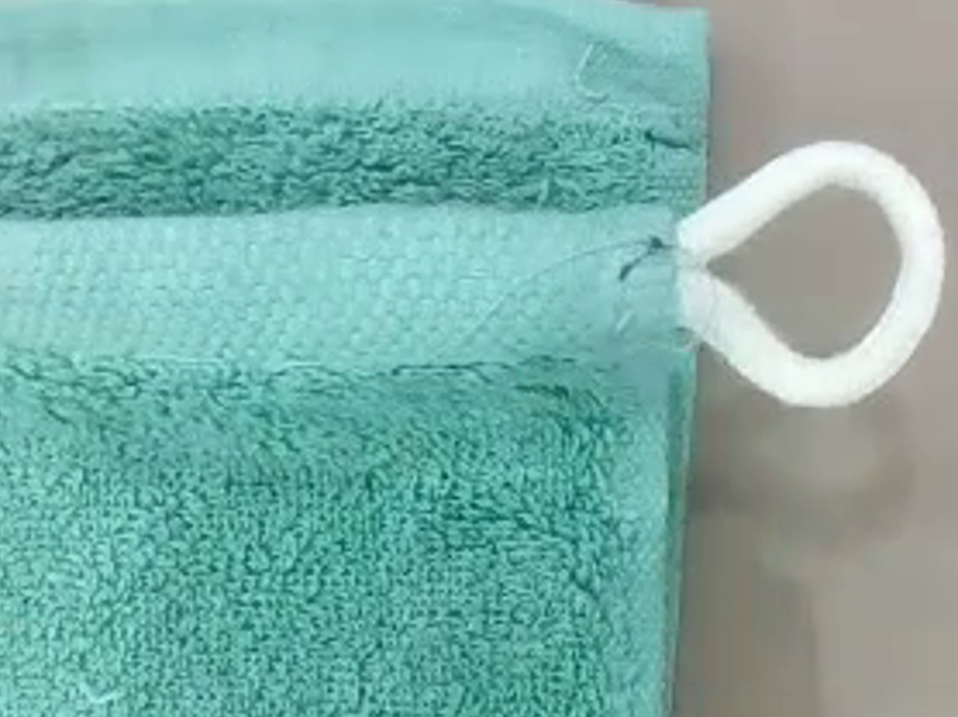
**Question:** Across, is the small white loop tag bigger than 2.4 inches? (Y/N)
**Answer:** N

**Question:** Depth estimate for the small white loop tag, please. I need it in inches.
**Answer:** 6.3 inches

